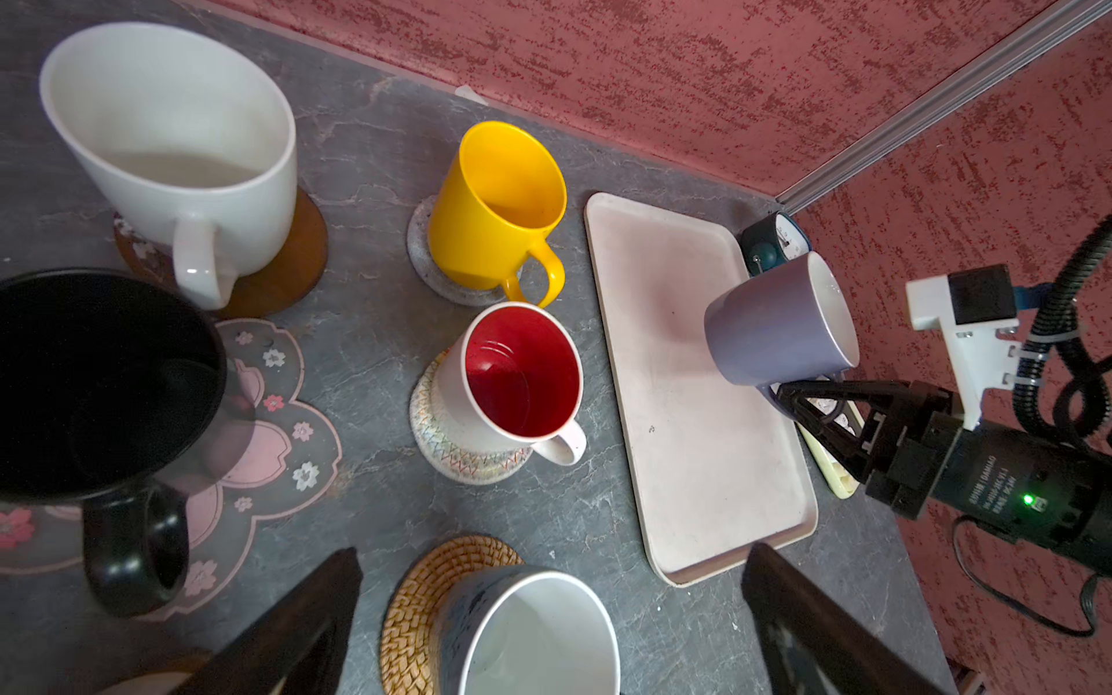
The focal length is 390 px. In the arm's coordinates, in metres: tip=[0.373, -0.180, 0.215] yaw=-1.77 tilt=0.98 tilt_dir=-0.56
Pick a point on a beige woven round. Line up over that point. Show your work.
Beige woven round: at (469, 553)
Going straight down, the gripper lands at: (401, 548)
Gap right in the image ≈ 0.045 m
Gap up in the image ≈ -0.004 m
Image right, in the arm's axes = (cos(yaw), sin(yaw)) = (cos(-1.77), sin(-1.77)) = (-0.198, -0.980)
Image up, in the arm's axes = (-sin(yaw), cos(yaw)) = (0.980, -0.198)
Move = gap right × image right + gap up × image up = 0.045 × (-0.198, -0.980) + (-0.004) × (0.980, -0.198) = (-0.013, -0.043) m
New position = tip + move = (0.373, -0.180) + (-0.013, -0.043) = (0.360, -0.223) m
Distance to move = √((-0.013)² + (-0.043)²) = 0.045 m
Lined up before the move (within 0.02 m)? 0.045 ≥ 0.02, so no
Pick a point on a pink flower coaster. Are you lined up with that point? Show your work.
Pink flower coaster: at (283, 474)
Going straight down, the gripper lands at: (401, 548)
Gap right in the image ≈ -0.074 m
Gap up in the image ≈ 0.039 m
Image right, in the arm's axes = (cos(yaw), sin(yaw)) = (cos(-1.77), sin(-1.77)) = (-0.198, -0.980)
Image up, in the arm's axes = (-sin(yaw), cos(yaw)) = (0.980, -0.198)
Move = gap right × image right + gap up × image up = -0.074 × (-0.198, -0.980) + 0.039 × (0.980, -0.198) = (0.053, 0.065) m
New position = tip + move = (0.373, -0.180) + (0.053, 0.065) = (0.426, -0.115) m
Distance to move = √(0.053² + 0.065²) = 0.084 m
Lined up (within 0.02 m)? 0.084 ≥ 0.02, so no
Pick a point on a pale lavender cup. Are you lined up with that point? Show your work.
Pale lavender cup: at (778, 326)
Going straight down, the gripper lands at: (401, 548)
Gap right in the image ≈ 0.221 m
Gap up in the image ≈ 0.137 m
Image right, in the arm's axes = (cos(yaw), sin(yaw)) = (cos(-1.77), sin(-1.77)) = (-0.198, -0.980)
Image up, in the arm's axes = (-sin(yaw), cos(yaw)) = (0.980, -0.198)
Move = gap right × image right + gap up × image up = 0.221 × (-0.198, -0.980) + 0.137 × (0.980, -0.198) = (0.091, -0.244) m
New position = tip + move = (0.373, -0.180) + (0.091, -0.244) = (0.464, -0.424) m
Distance to move = √(0.091² + (-0.244)²) = 0.260 m
Lined up (within 0.02 m)? 0.260 ≥ 0.02, so no
